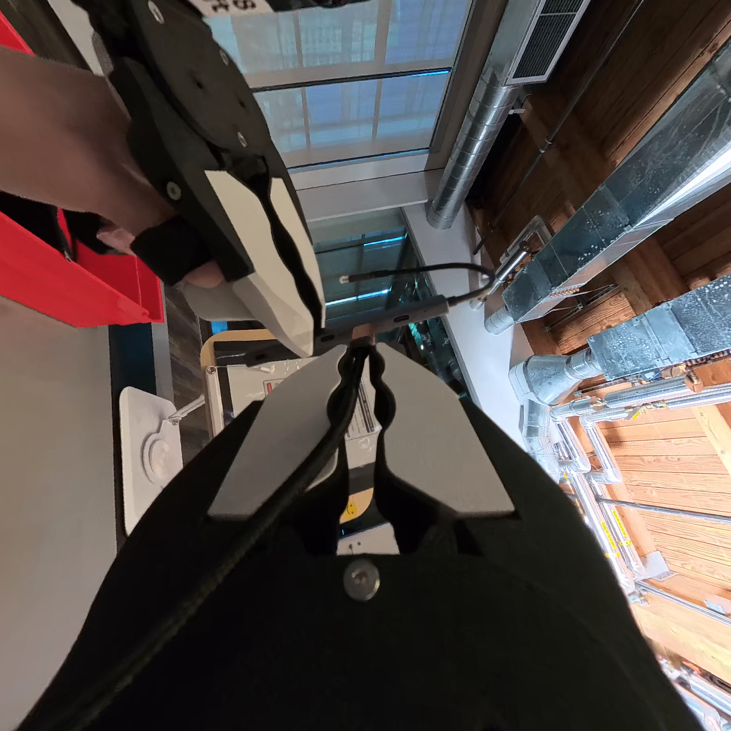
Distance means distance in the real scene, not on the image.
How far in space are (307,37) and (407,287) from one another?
3036mm

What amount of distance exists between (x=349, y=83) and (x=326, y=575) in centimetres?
352.3

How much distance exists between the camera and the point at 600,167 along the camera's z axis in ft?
7.43

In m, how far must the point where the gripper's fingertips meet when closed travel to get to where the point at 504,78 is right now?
2.79

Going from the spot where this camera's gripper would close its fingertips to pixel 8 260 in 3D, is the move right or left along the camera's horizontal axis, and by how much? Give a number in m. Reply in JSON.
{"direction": "left", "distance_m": 0.309}

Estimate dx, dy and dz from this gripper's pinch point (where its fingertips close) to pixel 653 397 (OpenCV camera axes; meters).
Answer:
(1.643, 0.188, 1.601)

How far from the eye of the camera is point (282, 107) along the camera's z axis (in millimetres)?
2625

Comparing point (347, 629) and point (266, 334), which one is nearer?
point (347, 629)

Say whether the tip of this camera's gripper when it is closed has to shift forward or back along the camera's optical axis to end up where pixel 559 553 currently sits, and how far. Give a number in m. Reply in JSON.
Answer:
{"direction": "back", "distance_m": 0.088}

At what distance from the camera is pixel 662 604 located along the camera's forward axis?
224.7 centimetres

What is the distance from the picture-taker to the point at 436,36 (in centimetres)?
245.3

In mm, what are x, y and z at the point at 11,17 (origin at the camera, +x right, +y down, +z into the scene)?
(-1713, -1684, 1485)

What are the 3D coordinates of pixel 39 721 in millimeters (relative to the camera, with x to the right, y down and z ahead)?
(-43, 46, 40)

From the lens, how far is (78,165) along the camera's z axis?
120 mm

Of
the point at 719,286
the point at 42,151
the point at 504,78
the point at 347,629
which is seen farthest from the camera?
the point at 504,78

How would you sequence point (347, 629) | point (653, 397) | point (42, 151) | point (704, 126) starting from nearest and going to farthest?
point (347, 629) → point (42, 151) → point (704, 126) → point (653, 397)

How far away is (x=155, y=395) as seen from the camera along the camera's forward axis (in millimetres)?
552

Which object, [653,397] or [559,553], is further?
[653,397]

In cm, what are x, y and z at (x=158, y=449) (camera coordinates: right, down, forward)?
(-34.2, 13.8, 50.6)

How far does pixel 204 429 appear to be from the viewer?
2.53 meters

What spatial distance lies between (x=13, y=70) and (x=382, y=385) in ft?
0.57

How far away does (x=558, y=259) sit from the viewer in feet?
6.78

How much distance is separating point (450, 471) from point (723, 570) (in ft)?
11.83

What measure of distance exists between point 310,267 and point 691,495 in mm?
3390

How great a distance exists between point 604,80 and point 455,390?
3411 millimetres

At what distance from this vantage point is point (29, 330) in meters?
0.34

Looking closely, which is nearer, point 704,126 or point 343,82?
point 704,126
